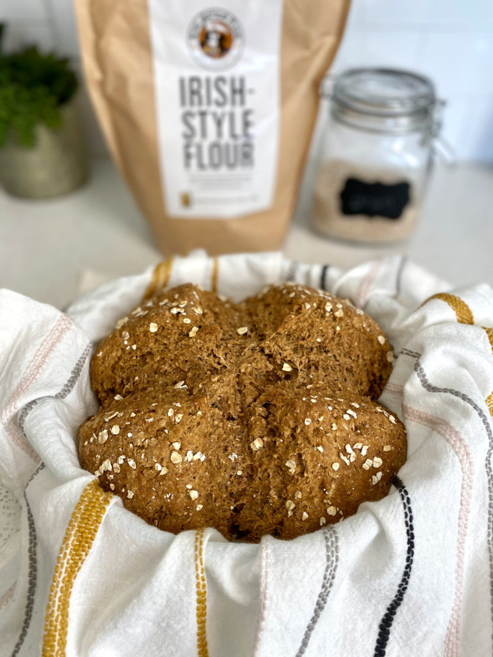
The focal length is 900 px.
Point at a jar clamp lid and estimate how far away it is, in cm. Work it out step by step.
Location: (386, 101)
Opposite edges: (329, 93), (440, 109)
Size in the image = √((440 − 329)² + (109 − 93)²) = 112 px
True size ≈ 10.0 cm
Depth = focal length × true size ÷ size in the image = 900 × 10.0 ÷ 112 = 80.4 cm
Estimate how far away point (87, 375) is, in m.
0.613
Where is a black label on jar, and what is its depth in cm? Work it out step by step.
Location: (374, 198)
Opposite edges: (340, 197), (409, 199)
Size in the image = √((409 − 340)² + (199 − 197)²) = 69 px
True size ≈ 6.4 cm
Depth = focal length × true size ÷ size in the image = 900 × 6.4 ÷ 69 = 83.5 cm
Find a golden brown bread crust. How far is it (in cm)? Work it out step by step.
Location: (244, 412)
Opposite edges: (81, 426), (388, 412)
Size in the image = √((388 − 81)² + (426 − 412)²) = 307 px
True size ≈ 19.6 cm
Depth = focal length × true size ÷ size in the image = 900 × 19.6 ÷ 307 = 57.5 cm
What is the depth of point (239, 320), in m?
0.638
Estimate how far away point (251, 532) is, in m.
0.565
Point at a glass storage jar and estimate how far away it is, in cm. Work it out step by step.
Location: (375, 155)
Opposite edges: (355, 240), (394, 70)
Size in the image = √((394 − 355)² + (240 − 70)²) = 174 px
True size ≈ 16.6 cm
Depth = focal length × true size ÷ size in the image = 900 × 16.6 ÷ 174 = 85.9 cm
